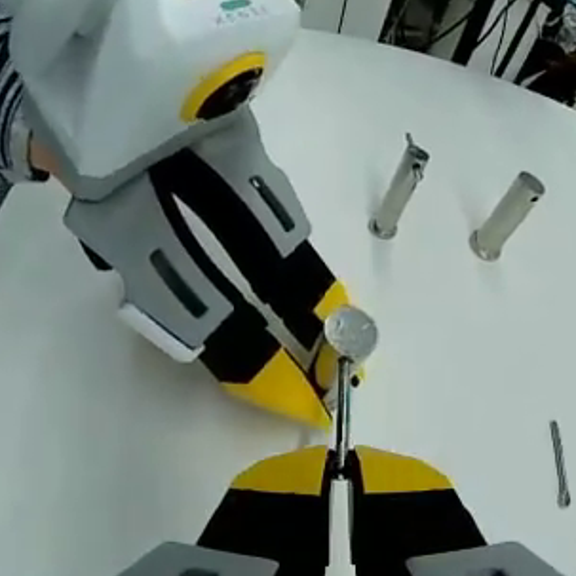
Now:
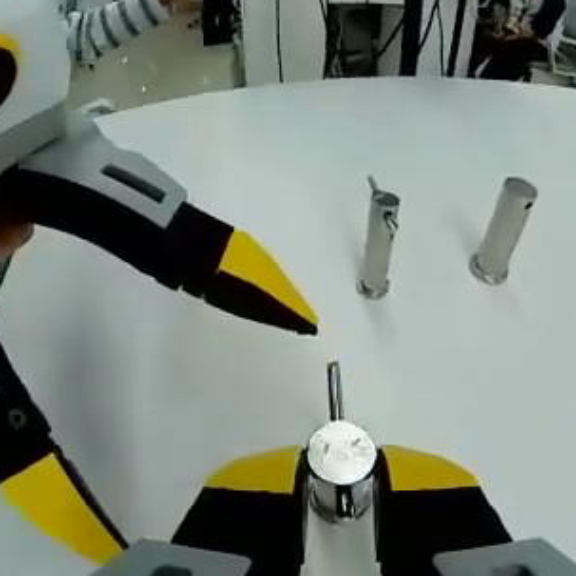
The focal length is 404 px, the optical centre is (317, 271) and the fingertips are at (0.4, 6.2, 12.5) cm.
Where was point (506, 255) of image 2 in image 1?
[502, 238]
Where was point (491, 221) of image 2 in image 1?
[497, 205]
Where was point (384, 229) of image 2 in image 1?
[410, 177]
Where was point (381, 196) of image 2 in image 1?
[414, 150]
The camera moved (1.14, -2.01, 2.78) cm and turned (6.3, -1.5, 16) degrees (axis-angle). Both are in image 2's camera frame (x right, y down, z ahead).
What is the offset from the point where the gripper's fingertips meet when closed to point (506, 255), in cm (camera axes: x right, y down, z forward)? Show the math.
Same point in image 1: (502, 238)
Lens distortion: too large to triangulate
Depth ≈ 21.8 cm
Right of the camera ≈ 11.0 cm
Down from the camera ≈ -0.9 cm
Offset = (right, down, depth) - fingertips = (11.0, -0.9, 21.8) - (0.4, 6.2, 12.5) = (10.6, -7.1, 9.3) cm
If I closed now, would that point be between the fingertips? no
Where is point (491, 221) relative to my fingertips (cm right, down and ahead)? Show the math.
Same point in image 1: (497, 205)
Lens distortion: too large to triangulate
Depth ≈ 21.5 cm
Right of the camera ≈ 9.9 cm
Down from the camera ≈ -2.8 cm
Offset = (right, down, depth) - fingertips = (9.9, -2.8, 21.5) - (0.4, 6.2, 12.5) = (9.5, -9.0, 9.0) cm
If I closed now, would that point be between the fingertips? no
